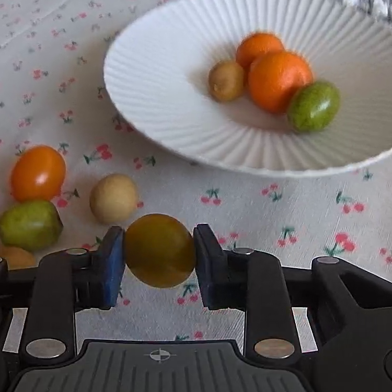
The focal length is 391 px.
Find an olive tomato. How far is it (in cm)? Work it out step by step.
Position in the image: (158, 250)
Edge pixels: (159, 213), (159, 288)
Size in the image = 288 − 213 = 75 px
Physical size ≈ 2.6 cm
Depth = focal length × physical size / size in the image = 391 × 2.6 / 75 = 13.6 cm
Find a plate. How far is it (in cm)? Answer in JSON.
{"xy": [160, 92], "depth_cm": 25.1}
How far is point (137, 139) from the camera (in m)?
0.253
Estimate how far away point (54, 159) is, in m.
0.219
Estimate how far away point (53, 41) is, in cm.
37.3
